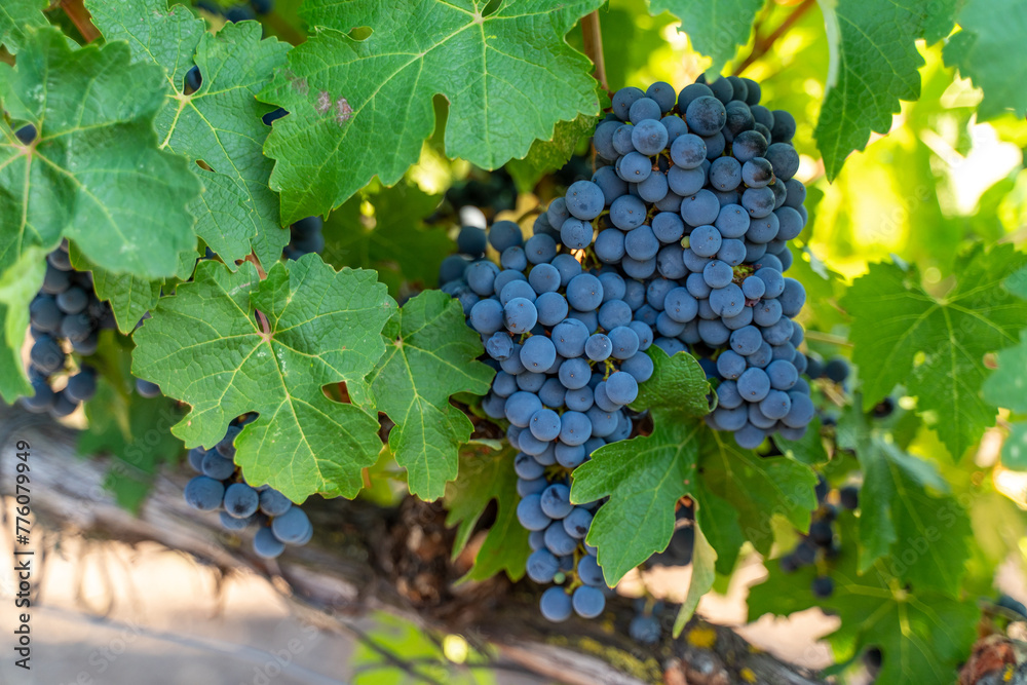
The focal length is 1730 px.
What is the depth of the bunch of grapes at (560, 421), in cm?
64.9
